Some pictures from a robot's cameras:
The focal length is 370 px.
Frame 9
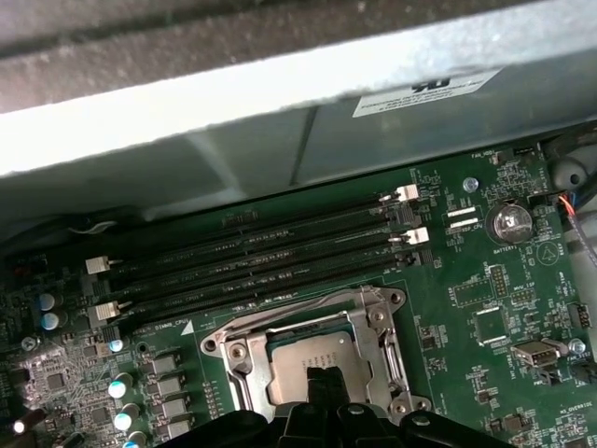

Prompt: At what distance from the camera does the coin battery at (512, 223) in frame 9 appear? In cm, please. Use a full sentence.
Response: The estimated depth of the coin battery at (512, 223) in frame 9 from the camera is 18.4 centimetres.

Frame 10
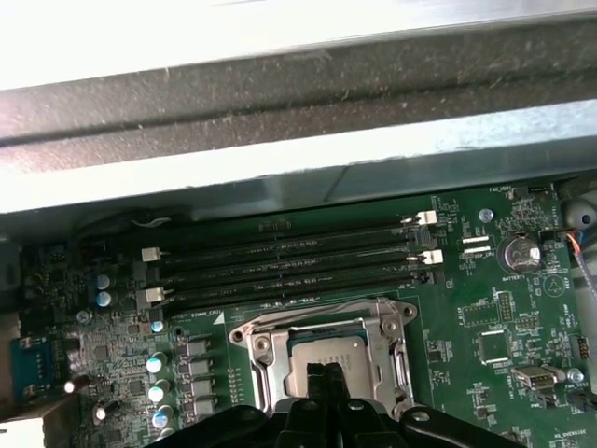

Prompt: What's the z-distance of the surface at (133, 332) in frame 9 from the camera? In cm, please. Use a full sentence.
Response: The camera sees the surface at (133, 332) in frame 9 at a depth of 17.6 centimetres.

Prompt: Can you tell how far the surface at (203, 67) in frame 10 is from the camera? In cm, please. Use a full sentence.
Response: The camera is separated from the surface at (203, 67) in frame 10 by 5.5 centimetres.

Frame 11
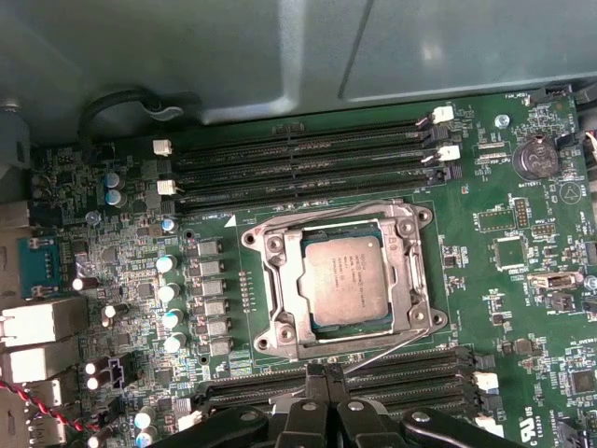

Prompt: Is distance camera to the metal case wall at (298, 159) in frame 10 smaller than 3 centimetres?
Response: No.

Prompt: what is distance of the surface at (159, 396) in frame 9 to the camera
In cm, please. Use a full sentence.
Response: The estimated depth of the surface at (159, 396) in frame 9 from the camera is 17.4 centimetres.

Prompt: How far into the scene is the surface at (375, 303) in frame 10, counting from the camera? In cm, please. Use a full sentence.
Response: The distance from the camera to the surface at (375, 303) in frame 10 is 20.1 centimetres.

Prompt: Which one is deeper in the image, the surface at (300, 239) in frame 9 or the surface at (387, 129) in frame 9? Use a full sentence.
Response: Of the surface at (387, 129) in frame 9 and the surface at (300, 239) in frame 9, the more distant from the viewpoint is the surface at (300, 239) in frame 9.

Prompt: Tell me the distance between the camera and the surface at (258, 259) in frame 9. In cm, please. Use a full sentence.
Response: From where the picture was taken, the surface at (258, 259) in frame 9 is about 18.0 centimetres away.

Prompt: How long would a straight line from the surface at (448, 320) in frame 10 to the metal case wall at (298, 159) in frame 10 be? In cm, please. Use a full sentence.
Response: The distance separating the surface at (448, 320) in frame 10 and the metal case wall at (298, 159) in frame 10 is roughly 17.9 centimetres.

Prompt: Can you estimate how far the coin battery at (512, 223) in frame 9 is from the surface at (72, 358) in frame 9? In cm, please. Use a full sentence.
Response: The real-world distance between the surface at (72, 358) in frame 9 and the coin battery at (512, 223) in frame 9 is approximately 22.5 centimetres.

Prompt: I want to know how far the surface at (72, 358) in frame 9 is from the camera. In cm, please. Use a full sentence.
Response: Looking through the camera, the surface at (72, 358) in frame 9 is about 17.5 centimetres away.

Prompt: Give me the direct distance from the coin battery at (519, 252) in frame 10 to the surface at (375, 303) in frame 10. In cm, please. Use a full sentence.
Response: Measured in 3D, the distance from the coin battery at (519, 252) in frame 10 to the surface at (375, 303) in frame 10 is 8.5 centimetres.

